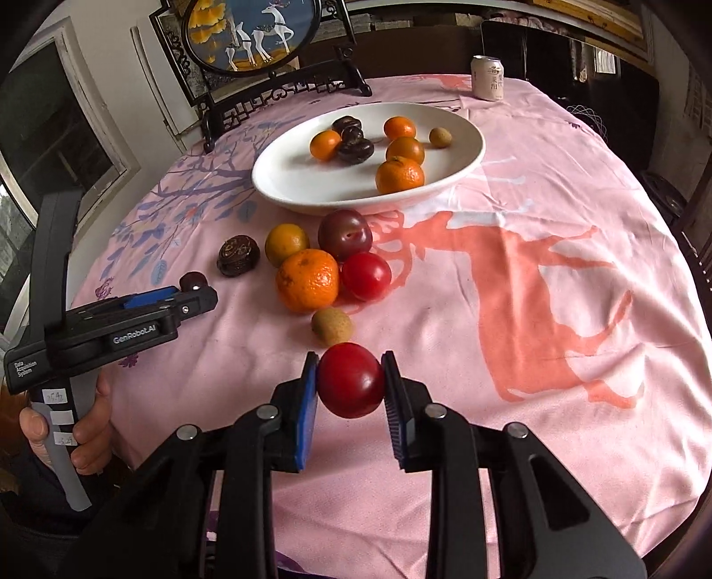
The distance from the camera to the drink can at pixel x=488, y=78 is 0.338m.
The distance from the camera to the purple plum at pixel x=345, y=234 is 0.184m.
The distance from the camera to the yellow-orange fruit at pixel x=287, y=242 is 0.195m.
